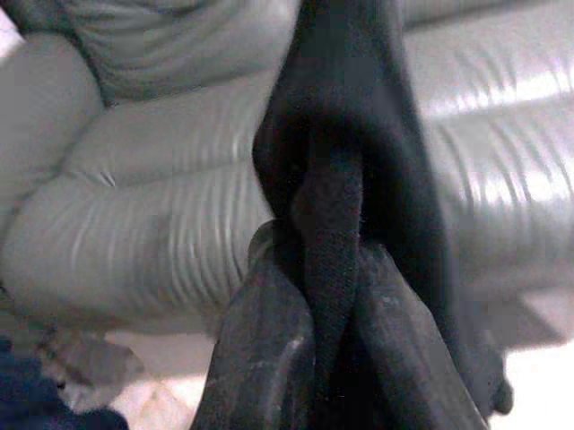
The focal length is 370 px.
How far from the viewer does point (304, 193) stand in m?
0.067

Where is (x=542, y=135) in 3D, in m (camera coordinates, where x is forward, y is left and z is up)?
(0.466, -0.328, 0.101)

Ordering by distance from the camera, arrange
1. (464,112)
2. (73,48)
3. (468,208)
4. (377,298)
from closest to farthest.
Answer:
(377,298) → (468,208) → (464,112) → (73,48)

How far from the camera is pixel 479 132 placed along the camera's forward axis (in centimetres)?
49.5

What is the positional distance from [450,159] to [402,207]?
0.442 m

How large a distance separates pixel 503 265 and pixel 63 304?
0.647m

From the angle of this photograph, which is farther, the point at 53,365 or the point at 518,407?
the point at 53,365

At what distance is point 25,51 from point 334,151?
102.3 cm

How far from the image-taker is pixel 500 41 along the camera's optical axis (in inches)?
24.19

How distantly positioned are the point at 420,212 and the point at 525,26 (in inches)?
29.39

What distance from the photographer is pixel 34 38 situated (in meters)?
0.842

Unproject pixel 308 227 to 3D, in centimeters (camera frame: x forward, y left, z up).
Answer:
(6.5, -0.4, -0.3)

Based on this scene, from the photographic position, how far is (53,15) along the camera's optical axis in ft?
2.734

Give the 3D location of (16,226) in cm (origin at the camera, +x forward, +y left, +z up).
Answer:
(60.7, 45.9, -2.2)

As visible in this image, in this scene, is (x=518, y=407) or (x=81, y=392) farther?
(x=81, y=392)

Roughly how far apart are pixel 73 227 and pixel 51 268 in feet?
0.228

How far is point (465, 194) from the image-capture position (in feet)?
1.456

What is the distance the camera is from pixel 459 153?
47.4cm

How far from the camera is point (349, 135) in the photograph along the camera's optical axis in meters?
0.064

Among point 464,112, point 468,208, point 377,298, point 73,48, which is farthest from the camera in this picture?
point 73,48

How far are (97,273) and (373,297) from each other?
1.890 feet

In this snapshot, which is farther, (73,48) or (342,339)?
(73,48)

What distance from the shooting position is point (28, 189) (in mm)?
659
